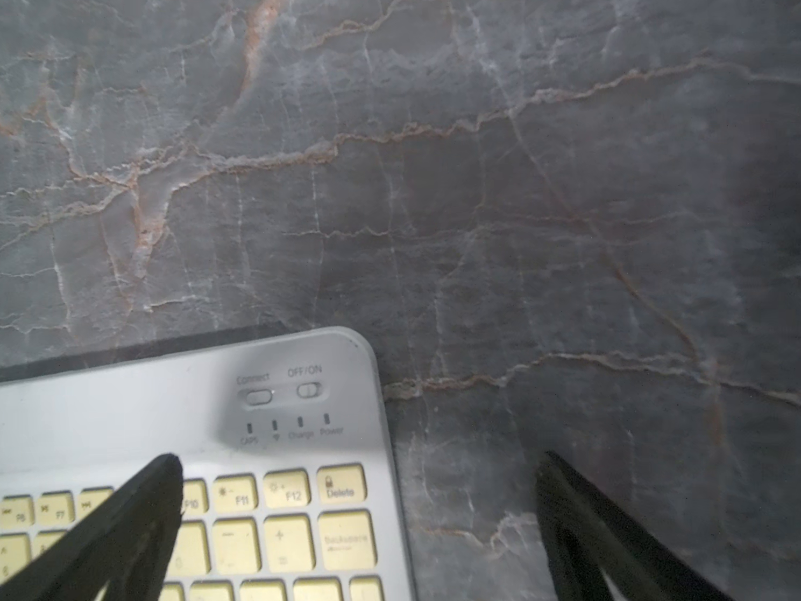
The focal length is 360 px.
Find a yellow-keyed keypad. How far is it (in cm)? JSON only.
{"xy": [238, 558], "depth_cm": 11.0}
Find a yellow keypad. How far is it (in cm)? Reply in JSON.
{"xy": [288, 493], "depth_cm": 10.8}
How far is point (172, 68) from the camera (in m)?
0.12
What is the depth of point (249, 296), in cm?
11.5
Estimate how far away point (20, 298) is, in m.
0.13
